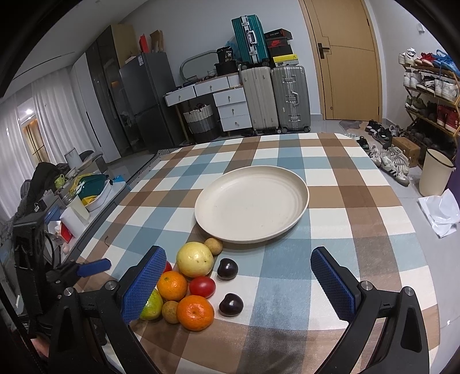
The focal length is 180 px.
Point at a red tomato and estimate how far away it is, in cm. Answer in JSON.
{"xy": [201, 286], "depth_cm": 19.5}
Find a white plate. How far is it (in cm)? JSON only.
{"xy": [251, 204], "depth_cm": 33.1}
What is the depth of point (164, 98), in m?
1.98
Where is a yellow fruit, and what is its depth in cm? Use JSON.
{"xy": [194, 259], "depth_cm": 21.3}
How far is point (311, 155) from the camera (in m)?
0.44
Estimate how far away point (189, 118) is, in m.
2.05
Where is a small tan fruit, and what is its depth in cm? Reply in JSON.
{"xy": [214, 244], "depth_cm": 24.9}
